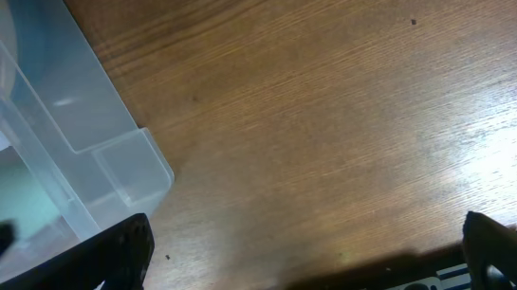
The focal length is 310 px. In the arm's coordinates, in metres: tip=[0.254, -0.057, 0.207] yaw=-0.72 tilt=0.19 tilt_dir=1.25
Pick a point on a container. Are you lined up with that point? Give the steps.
Container: pixel (87, 174)
Where the gripper would land: (318, 98)
Gap right in the picture ≈ -0.219 m
Gap up in the picture ≈ -0.071 m
Picture right, in the arm's axes = (cos(yaw), sin(yaw)) = (cos(-0.72), sin(-0.72)) = (0.752, -0.659)
Picture up, in the arm's axes = (-sin(yaw), cos(yaw)) = (0.659, 0.752)
Move = gap right × picture right + gap up × picture up = -0.219 × (0.752, -0.659) + (-0.071) × (0.659, 0.752) = (-0.211, 0.091) m
Goal = tip + move = (0.254, -0.057) + (-0.211, 0.091) = (0.043, 0.034) m
Distance to move = √((-0.211)² + 0.091²) = 0.230 m
Lined up (within 0.02 m)? 0.230 ≥ 0.02, so no
